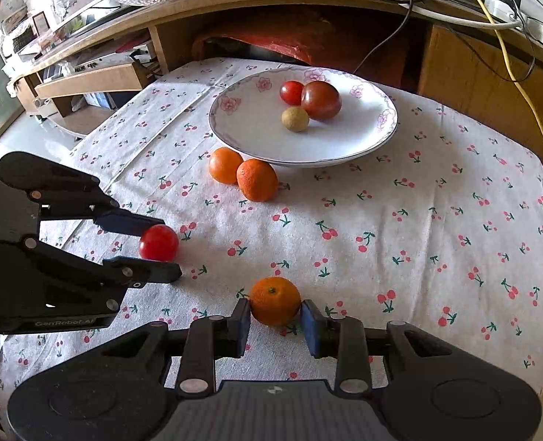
Q: What's the spatial distance between point (395, 156) and point (436, 201)?
A. 0.062 metres
B. 0.114 metres
A: A
Q: Point (383, 283) — depth?
A. 0.079 metres
B. 0.170 metres
C. 0.037 metres
A: B
Q: Compute the norm of the vector from point (263, 201) to point (243, 13).
A. 0.599 metres
B. 0.411 metres
C. 0.873 metres
D. 0.282 metres
A: B
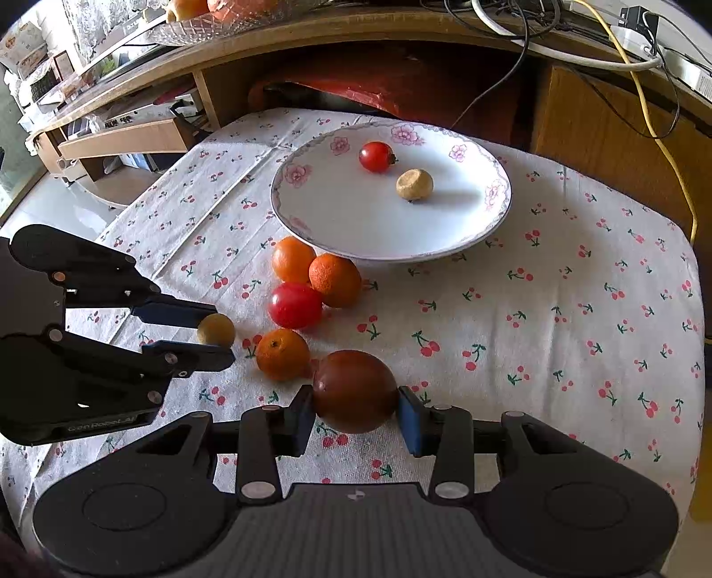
Q: What's the spatial distance between point (588, 283) and point (95, 406)?
A. 0.299 metres
B. 0.514 metres
A: A
Q: Point (588, 283) — depth?
A. 0.397 metres
B. 0.199 metres
A: B
Q: Compute the norm of the vector from point (95, 246) to point (303, 413).
A. 0.162 metres
B. 0.075 metres
A: A
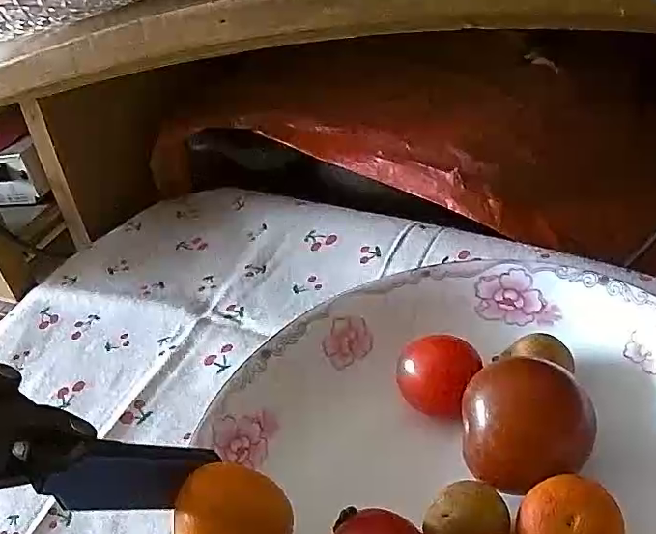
Q: What's the spatial distance between point (522, 292) and point (196, 438)?
A. 0.092 metres
B. 0.130 metres
C. 0.259 metres
D. 0.183 metres
A: B
Q: Point (97, 156) — depth?
A. 0.419 metres
B. 0.864 metres
A: A
Q: Compute the norm of the vector from point (400, 78) to point (425, 235).
A. 0.101 metres
B. 0.061 metres
A: A
